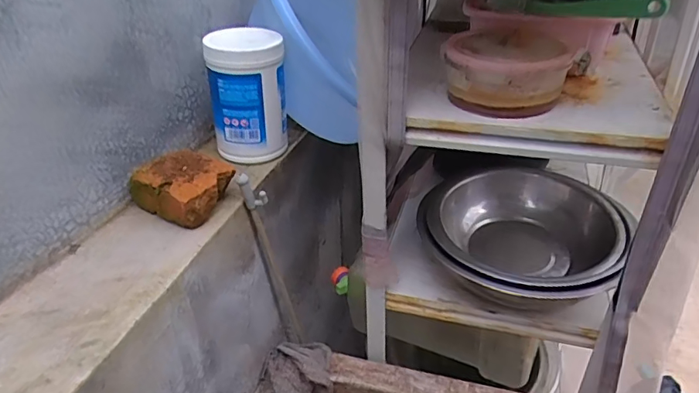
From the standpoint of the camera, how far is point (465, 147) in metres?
0.561

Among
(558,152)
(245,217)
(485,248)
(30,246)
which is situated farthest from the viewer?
(485,248)

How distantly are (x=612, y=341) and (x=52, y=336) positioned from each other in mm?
623

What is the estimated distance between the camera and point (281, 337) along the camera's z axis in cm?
76.7

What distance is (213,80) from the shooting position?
0.630m

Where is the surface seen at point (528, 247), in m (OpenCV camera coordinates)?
(0.284, 0.082, 0.788)

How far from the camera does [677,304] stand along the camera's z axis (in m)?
0.583

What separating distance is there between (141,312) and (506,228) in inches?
22.14

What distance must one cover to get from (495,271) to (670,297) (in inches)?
7.83

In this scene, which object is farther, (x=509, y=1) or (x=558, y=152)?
(x=509, y=1)

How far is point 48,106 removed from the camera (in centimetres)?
48.1

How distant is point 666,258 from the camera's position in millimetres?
551

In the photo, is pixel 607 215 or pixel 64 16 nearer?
pixel 64 16

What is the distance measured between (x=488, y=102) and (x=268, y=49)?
0.897 ft

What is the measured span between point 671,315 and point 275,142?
535 mm

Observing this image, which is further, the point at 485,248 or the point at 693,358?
the point at 693,358

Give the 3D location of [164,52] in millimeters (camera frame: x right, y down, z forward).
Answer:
(-235, -183, 630)

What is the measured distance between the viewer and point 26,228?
1.549 ft

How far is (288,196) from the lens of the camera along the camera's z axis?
733mm

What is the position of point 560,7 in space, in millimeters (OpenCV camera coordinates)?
(264, -236, 619)

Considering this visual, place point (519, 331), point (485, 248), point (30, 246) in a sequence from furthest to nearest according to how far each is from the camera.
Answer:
1. point (485, 248)
2. point (519, 331)
3. point (30, 246)

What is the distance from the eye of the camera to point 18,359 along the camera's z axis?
0.408m

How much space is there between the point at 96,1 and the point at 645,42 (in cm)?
76.7
